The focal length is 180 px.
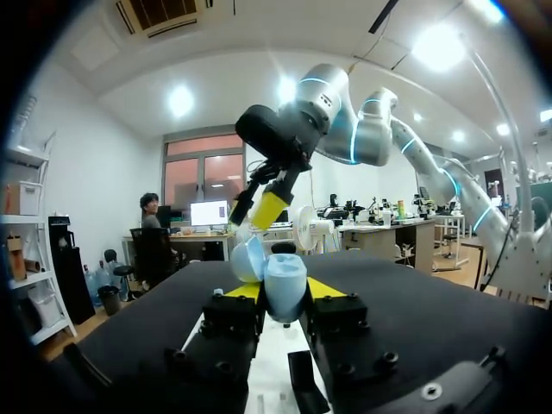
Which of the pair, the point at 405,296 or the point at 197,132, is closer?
the point at 405,296

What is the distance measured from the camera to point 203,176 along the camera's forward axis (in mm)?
2762

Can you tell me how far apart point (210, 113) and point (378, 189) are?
2991mm

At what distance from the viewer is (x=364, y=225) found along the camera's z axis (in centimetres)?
163.4

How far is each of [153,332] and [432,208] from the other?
258.6 centimetres

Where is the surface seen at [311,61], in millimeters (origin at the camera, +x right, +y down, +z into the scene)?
(290, -1568, 1414)

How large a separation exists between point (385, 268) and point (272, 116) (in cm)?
45.6

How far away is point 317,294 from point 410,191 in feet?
12.37

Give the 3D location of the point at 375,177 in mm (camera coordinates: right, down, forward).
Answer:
(1603, -589, 2863)

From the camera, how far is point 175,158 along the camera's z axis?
2728 millimetres

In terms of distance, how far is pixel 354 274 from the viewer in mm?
420

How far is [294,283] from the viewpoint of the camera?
0.10 metres

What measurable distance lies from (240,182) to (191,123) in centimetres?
130.8

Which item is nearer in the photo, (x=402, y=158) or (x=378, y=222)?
(x=378, y=222)

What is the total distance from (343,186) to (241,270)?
2.92m

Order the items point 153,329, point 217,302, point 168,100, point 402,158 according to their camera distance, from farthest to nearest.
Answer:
point 402,158 > point 168,100 > point 153,329 > point 217,302

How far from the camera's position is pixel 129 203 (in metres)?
1.97

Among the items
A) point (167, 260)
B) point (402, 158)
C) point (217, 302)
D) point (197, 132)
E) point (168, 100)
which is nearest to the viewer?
point (217, 302)

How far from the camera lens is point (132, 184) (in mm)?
2054

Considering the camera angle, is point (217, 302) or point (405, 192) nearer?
point (217, 302)

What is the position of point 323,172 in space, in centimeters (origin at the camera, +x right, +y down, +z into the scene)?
(61.8, -60.4, 280.6)

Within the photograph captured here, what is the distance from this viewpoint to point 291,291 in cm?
9.5

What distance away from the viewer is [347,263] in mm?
522
